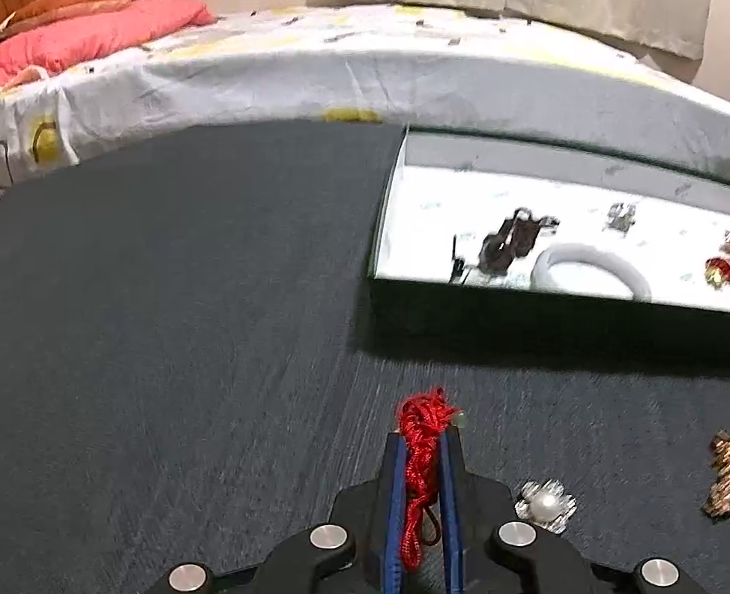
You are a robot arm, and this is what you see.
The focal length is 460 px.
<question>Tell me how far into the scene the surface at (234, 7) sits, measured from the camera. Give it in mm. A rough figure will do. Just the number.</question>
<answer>1758</answer>
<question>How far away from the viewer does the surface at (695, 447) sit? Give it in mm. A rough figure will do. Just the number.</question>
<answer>151</answer>
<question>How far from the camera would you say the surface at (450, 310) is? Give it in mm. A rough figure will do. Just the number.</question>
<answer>188</answer>
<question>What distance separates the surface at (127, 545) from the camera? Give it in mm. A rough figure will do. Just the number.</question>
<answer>129</answer>
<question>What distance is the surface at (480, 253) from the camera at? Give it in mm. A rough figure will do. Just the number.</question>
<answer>251</answer>
